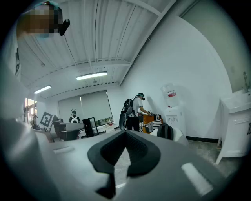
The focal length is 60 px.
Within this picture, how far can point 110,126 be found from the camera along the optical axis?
9.411ft

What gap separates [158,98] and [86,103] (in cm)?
380.7

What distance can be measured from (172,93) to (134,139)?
1211 mm

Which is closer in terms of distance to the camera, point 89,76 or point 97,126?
point 89,76

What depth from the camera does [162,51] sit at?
1.02m

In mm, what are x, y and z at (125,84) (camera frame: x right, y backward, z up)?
(-19, -3439, 1010)

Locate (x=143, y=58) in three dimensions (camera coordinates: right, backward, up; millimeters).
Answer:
(590, -1644, 1385)

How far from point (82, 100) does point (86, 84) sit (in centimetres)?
108.4

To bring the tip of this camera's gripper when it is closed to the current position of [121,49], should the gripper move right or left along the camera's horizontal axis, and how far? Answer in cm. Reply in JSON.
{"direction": "left", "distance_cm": 13.0}

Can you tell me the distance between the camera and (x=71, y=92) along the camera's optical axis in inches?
114.57

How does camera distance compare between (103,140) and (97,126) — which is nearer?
(103,140)

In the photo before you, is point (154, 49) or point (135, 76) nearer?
point (154, 49)

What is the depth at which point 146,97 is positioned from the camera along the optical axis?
1982mm

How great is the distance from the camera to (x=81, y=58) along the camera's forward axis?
1385mm

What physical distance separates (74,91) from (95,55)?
2832mm

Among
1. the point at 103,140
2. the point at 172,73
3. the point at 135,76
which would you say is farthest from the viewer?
the point at 135,76

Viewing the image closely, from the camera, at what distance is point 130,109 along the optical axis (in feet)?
4.79

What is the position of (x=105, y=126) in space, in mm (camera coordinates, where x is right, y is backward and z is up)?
(-1043, -2818, -1306)

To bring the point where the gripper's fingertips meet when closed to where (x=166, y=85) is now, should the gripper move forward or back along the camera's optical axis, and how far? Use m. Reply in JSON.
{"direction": "forward", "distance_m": 0.886}

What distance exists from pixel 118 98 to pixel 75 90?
9.270ft

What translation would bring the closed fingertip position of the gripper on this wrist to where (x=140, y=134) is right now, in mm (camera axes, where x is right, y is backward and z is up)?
(32, 18, -2)

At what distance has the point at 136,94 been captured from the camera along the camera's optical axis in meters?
2.59

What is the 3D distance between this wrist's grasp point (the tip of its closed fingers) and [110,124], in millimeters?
3106

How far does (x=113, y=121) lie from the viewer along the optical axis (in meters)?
3.50

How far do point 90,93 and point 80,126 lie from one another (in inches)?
156.15

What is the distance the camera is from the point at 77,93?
3.09 meters

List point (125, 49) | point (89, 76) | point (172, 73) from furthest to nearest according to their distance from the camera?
point (89, 76) > point (125, 49) > point (172, 73)
